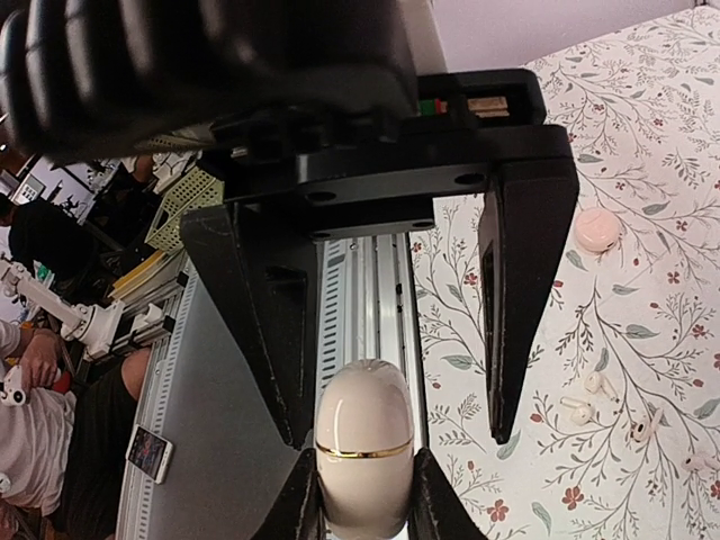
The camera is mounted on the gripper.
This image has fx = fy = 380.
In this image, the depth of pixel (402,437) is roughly 3 inches.
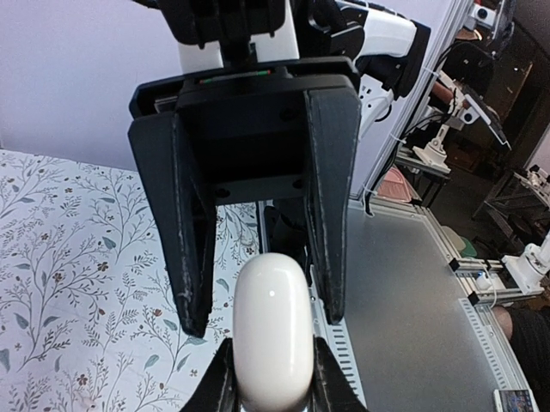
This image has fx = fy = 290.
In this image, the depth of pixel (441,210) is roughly 105 inches.
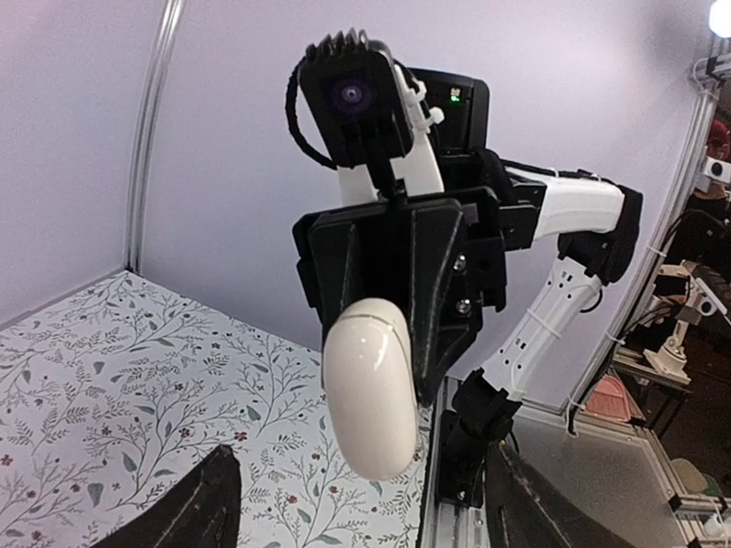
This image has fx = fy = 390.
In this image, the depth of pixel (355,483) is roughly 18 inches.
